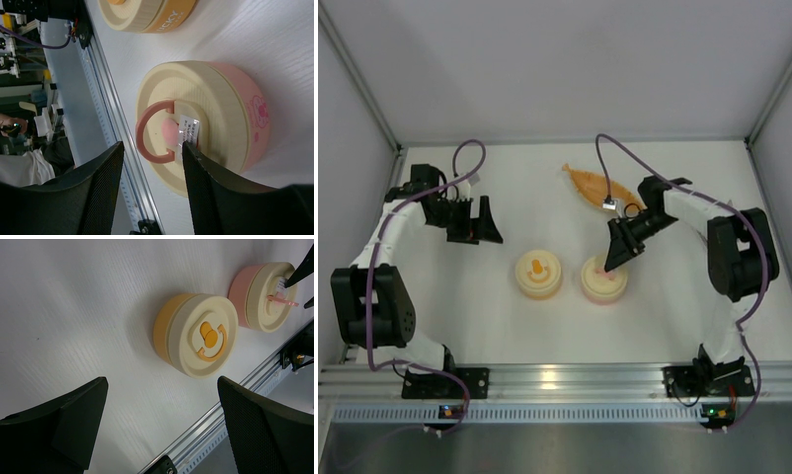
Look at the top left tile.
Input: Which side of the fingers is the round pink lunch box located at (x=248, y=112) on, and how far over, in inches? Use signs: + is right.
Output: +2.6
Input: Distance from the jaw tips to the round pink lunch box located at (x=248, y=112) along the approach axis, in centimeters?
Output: 0.6
